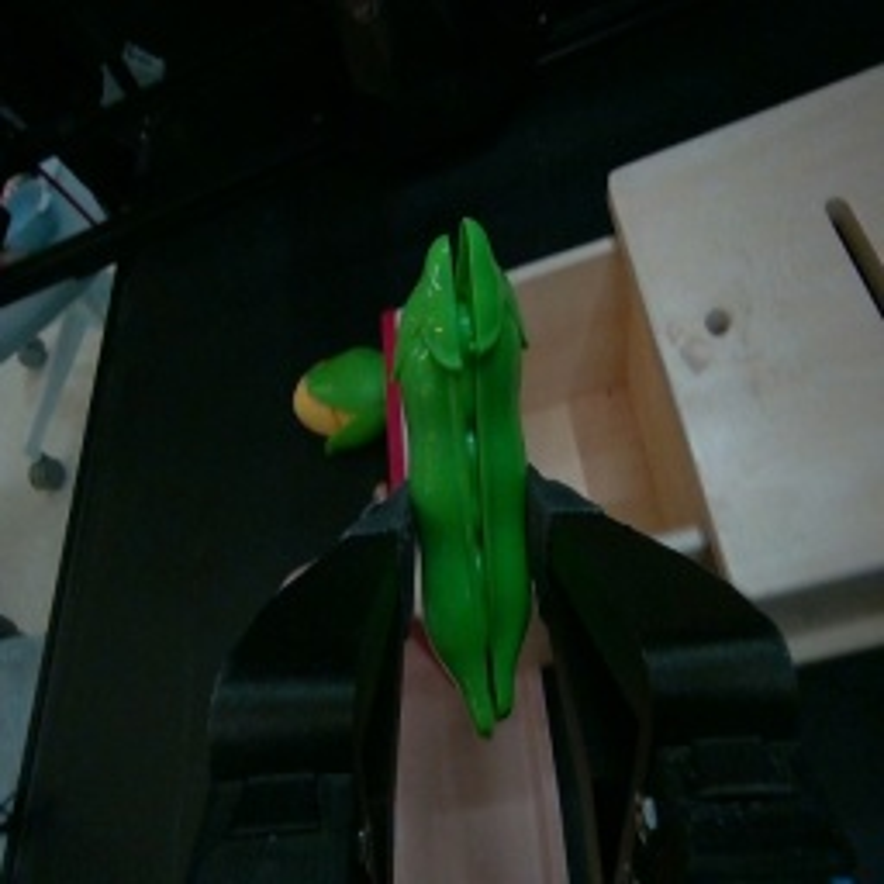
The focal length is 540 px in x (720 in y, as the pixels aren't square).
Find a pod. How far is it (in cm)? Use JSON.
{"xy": [460, 454], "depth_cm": 12.1}
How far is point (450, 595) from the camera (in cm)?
12.3
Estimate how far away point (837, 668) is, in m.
0.242
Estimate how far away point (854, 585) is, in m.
0.164
